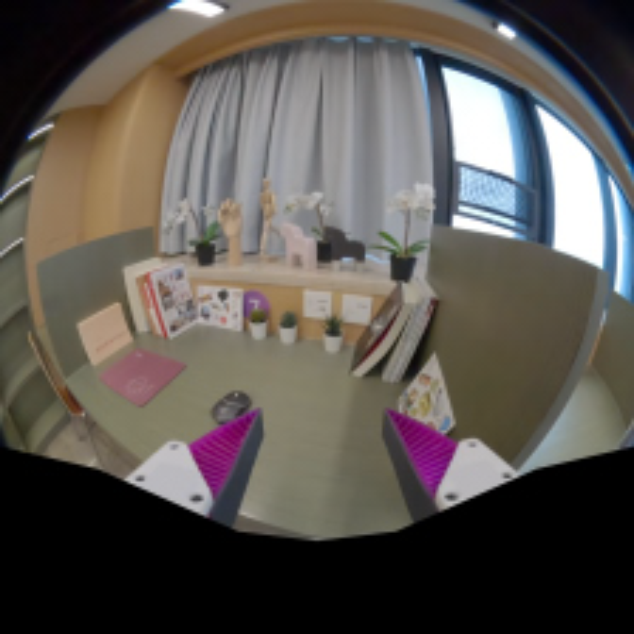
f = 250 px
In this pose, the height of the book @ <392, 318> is 0.233 m.
